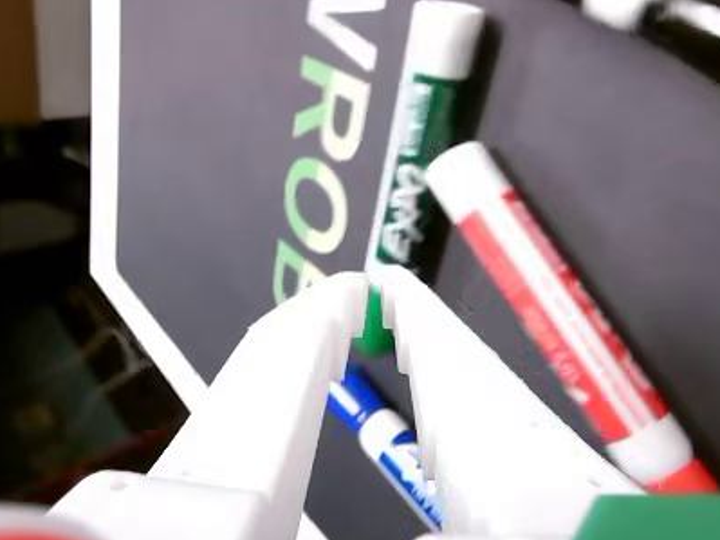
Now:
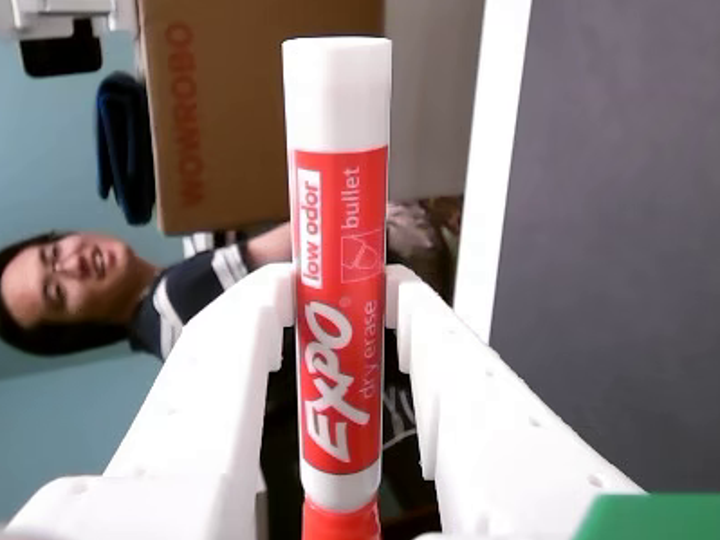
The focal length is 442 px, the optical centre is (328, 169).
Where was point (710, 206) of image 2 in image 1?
[252, 95]
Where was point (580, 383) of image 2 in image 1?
[198, 277]
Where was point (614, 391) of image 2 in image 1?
[215, 277]
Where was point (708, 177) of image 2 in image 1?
[250, 68]
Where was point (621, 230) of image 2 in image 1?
[211, 126]
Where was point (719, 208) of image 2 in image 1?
[256, 96]
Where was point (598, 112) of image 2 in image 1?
[194, 11]
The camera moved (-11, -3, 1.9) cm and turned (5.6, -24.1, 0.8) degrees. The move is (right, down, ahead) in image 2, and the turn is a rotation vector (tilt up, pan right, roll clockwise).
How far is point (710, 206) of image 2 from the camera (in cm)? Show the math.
Same point in image 1: (252, 95)
Lens distortion: small
With the camera's turn undone = (252, 95) rotated by (-5.6, 24.1, -0.8) degrees = (440, 138)
Disparity in x = 440 - 710 = -270 px
Pixels from centre = 440 - 328 = 112 px
Depth = (focal length * move right - pixels from centre * move ahead) / disparity = (442 * (-11) - 112 * 1.9) / (-270) = (-4862 - 212.8) / (-270) = -5074.8 / (-270) = 18.8 cm
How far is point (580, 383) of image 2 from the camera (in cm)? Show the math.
Same point in image 1: (198, 277)
Lens distortion: small
With the camera's turn undone = (198, 277) rotated by (-5.6, 24.1, -0.8) degrees = (389, 321)
Disparity in x = 389 - 580 = -191 px
Pixels from centre = 389 - 328 = 61 px
Depth = (focal length * move right - pixels from centre * move ahead) / disparity = (442 * (-11) - 61 * 1.9) / (-191) = (-4862 - 115.9) / (-191) = -4977.9 / (-191) = 26.1 cm
